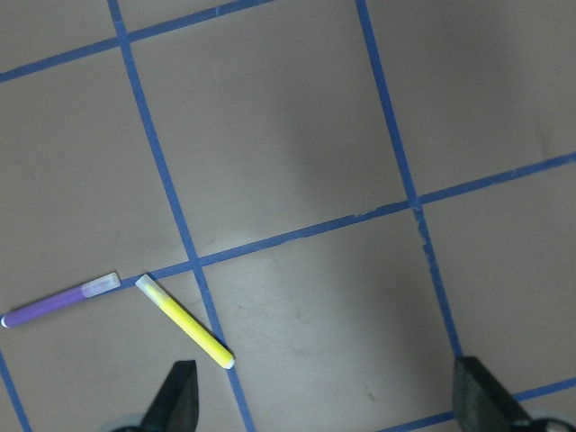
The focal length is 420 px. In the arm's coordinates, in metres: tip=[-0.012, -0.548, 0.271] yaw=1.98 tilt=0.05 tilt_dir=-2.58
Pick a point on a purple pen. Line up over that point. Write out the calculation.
Purple pen: at (16, 317)
Where the gripper would land: (306, 256)
Offset right in the image ≈ -0.308 m
Offset up in the image ≈ -0.060 m
Image right, in the arm's axes = (cos(yaw), sin(yaw)) = (cos(1.98), sin(1.98)) = (-0.398, 0.917)
Image up, in the arm's axes = (-sin(yaw), cos(yaw)) = (-0.917, -0.398)
Move = offset right * image right + offset up * image up = -0.308 * (-0.398, 0.917) + (-0.060) * (-0.917, -0.398) = (0.178, -0.259) m
Goal = tip + move = (-0.012, -0.548) + (0.178, -0.259) = (0.166, -0.807) m
Length of the move = sqrt(0.178^2 + (-0.259)^2) = 0.314 m
Lined up already (within 0.02 m)? 0.314 >= 0.02, so no
